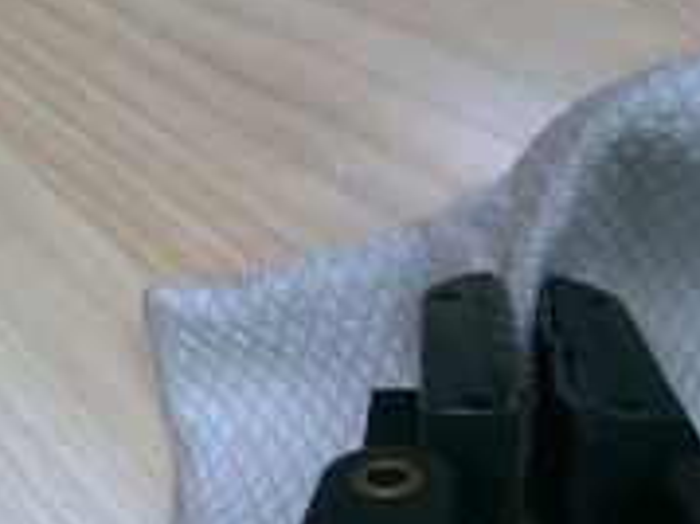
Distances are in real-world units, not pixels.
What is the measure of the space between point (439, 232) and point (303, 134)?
39mm

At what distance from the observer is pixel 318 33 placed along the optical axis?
14.3cm

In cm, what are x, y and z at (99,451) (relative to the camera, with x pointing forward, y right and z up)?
(12.2, -3.5, -2.7)

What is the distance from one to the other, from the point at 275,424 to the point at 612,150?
0.050m

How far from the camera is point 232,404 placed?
10.3 centimetres

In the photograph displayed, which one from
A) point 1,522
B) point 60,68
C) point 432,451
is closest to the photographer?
point 432,451

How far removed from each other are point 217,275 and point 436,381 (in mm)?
58

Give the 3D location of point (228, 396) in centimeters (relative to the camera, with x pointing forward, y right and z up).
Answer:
(10.4, -1.4, -1.6)

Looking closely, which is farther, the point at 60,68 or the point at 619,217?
the point at 60,68

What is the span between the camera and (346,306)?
103mm

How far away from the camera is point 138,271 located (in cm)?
13.1

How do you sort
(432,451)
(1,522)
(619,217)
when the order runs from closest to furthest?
(432,451) → (619,217) → (1,522)

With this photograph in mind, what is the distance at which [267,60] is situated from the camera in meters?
0.142

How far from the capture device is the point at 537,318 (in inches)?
3.57

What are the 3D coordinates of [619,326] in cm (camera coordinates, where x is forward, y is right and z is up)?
(8.2, 2.7, -0.6)

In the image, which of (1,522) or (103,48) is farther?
(103,48)

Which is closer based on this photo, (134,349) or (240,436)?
(240,436)

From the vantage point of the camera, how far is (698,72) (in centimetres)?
8.5

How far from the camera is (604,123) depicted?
0.286 ft

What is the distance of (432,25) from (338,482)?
0.304ft

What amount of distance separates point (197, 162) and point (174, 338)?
0.040 m

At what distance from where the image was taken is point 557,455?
0.262 ft
